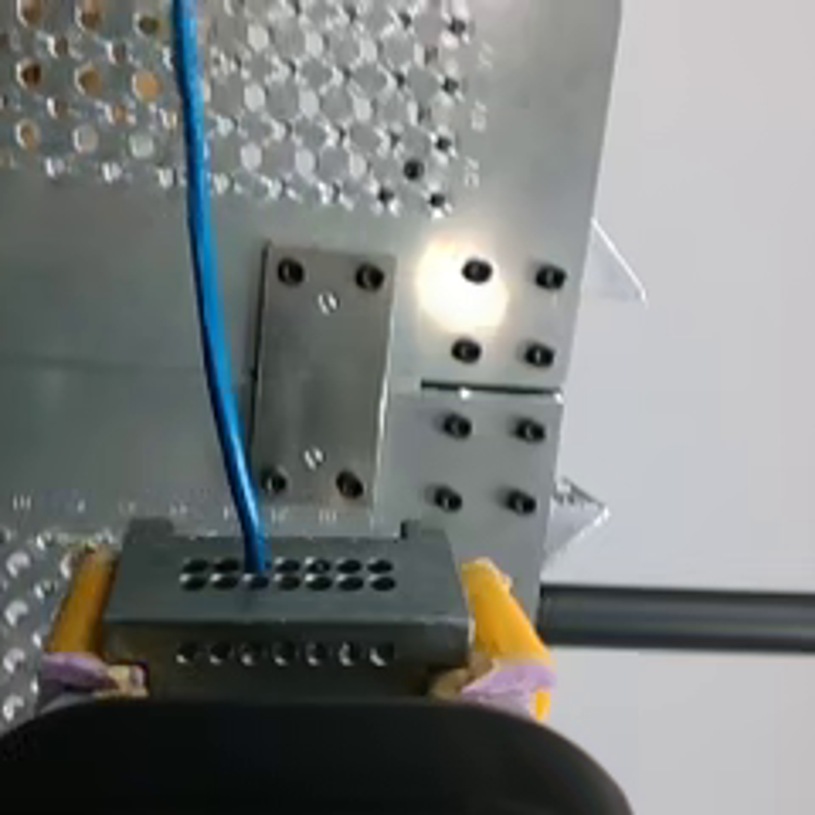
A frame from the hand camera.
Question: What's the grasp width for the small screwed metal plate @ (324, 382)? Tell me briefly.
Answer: The physical width of the small screwed metal plate @ (324, 382) comes out to 5.0 centimetres.

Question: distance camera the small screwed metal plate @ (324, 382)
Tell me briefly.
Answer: The range from the camera to the small screwed metal plate @ (324, 382) is 39.4 centimetres.

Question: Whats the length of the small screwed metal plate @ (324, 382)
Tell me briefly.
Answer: Judging from the image, the small screwed metal plate @ (324, 382) is about 9.8 centimetres long.

